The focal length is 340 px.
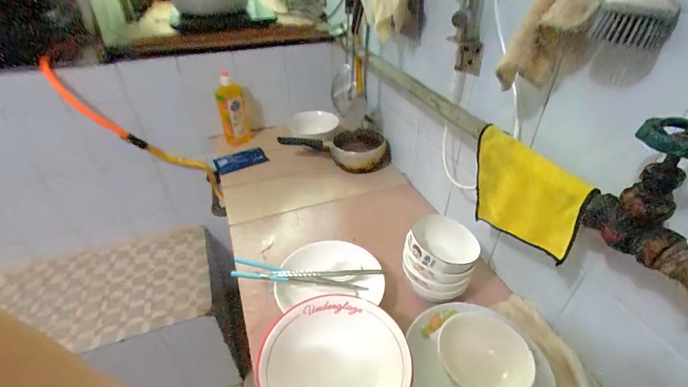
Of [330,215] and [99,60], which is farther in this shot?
[99,60]

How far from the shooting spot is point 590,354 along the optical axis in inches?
18.84

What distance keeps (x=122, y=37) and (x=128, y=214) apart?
562 millimetres

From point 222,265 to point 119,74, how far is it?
64.7 centimetres

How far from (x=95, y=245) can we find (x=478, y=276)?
48.75 inches

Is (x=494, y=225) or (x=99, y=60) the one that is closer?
(x=494, y=225)

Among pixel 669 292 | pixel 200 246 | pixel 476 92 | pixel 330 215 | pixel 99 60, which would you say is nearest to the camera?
pixel 669 292

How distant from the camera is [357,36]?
0.893 metres

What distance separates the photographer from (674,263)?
0.294m

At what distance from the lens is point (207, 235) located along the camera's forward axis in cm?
121.8

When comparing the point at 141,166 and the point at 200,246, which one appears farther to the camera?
the point at 200,246

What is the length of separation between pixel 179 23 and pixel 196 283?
2.548 feet

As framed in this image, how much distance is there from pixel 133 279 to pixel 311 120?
75.6 cm

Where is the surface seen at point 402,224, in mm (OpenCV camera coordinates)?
(137, 73, 804)

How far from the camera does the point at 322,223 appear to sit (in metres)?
0.770

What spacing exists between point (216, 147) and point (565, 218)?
37.46 inches

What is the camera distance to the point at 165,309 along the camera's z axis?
1.002 m

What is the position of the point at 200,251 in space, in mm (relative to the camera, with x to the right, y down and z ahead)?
(-501, 202, 1196)

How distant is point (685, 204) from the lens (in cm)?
33.8

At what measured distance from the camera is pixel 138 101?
3.168 feet

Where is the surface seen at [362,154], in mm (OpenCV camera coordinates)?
(47, -102, 889)

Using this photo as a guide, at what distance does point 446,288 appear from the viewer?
54.3 cm

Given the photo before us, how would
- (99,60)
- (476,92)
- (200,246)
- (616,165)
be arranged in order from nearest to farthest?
(616,165) < (476,92) < (99,60) < (200,246)
